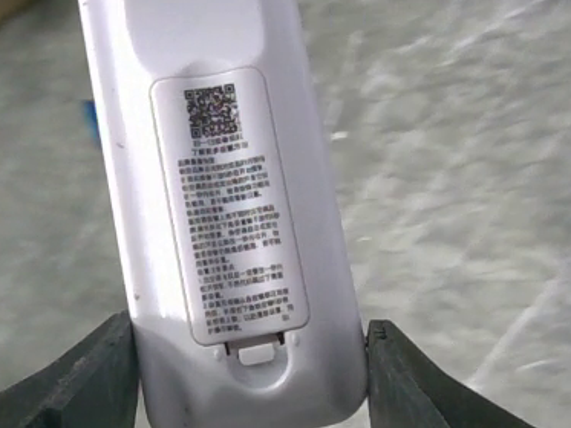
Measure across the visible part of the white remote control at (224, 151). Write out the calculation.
Actual size ~ 4.6 cm
Edge pixels: (107, 172), (324, 135)
Size in the image = sqrt((324 - 107)**2 + (172 - 135)**2) = 220 px
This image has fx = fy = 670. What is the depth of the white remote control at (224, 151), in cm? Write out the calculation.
Depth = focal length * actual size / size in the image = 670 * 4.6 / 220 = 14.0 cm
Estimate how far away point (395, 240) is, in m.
0.34
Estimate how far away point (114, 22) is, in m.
0.14
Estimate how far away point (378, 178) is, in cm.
34.8
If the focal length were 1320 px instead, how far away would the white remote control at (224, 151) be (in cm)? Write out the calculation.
Depth = focal length * actual size / size in the image = 1320 * 4.6 / 220 = 27.6 cm
